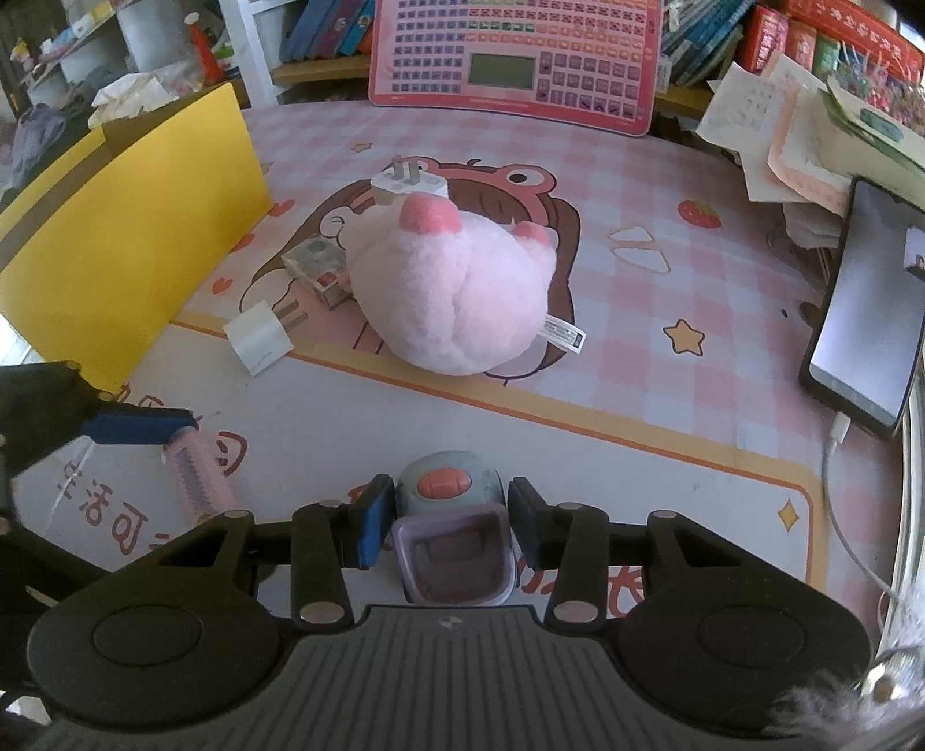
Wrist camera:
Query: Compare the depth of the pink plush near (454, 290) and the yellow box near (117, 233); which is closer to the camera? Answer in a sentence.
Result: Of the yellow box near (117, 233) and the pink plush near (454, 290), the one nearer the lens is the pink plush.
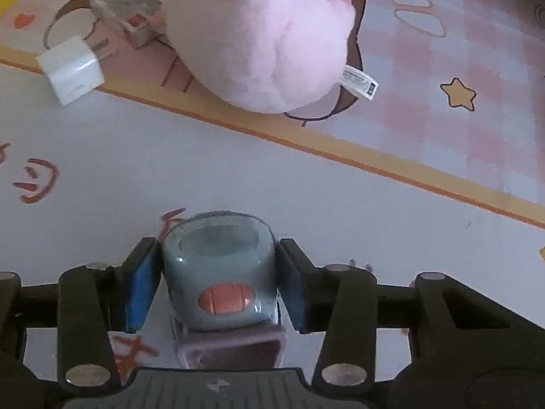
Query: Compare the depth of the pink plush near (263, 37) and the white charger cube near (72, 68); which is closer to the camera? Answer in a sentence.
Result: Of the white charger cube near (72, 68) and the pink plush near (263, 37), the one nearer the lens is the pink plush.
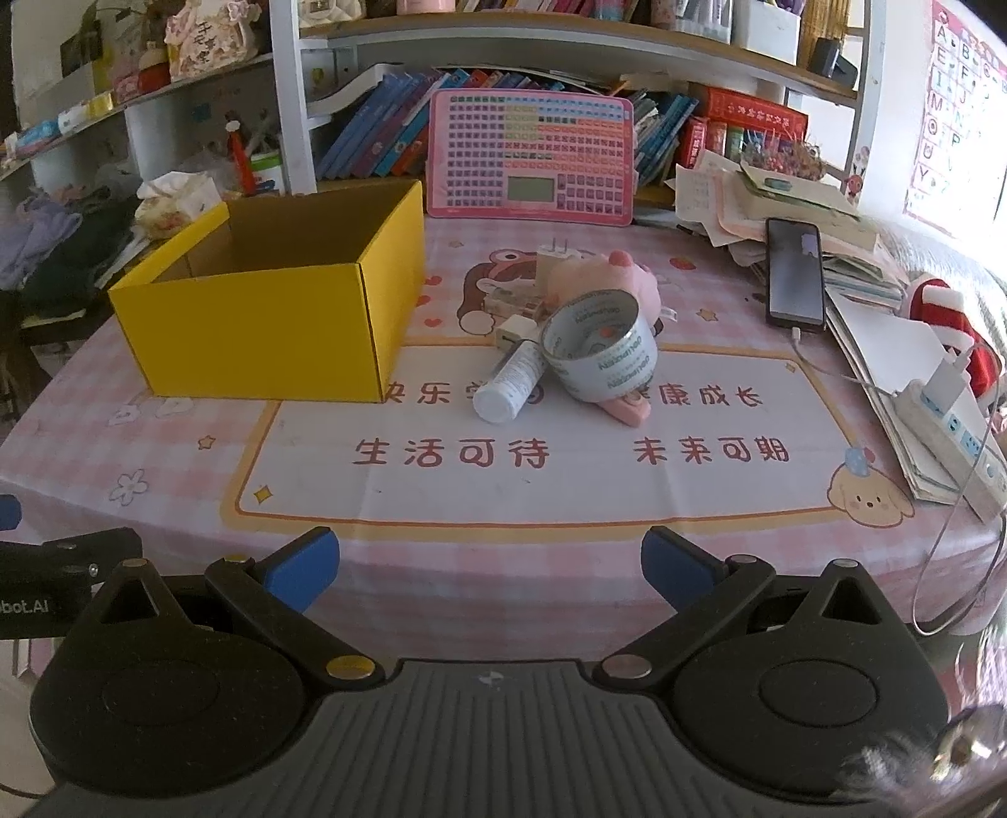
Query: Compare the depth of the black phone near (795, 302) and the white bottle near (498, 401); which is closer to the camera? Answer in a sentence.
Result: Of the white bottle near (498, 401) and the black phone near (795, 302), the one nearer the lens is the white bottle.
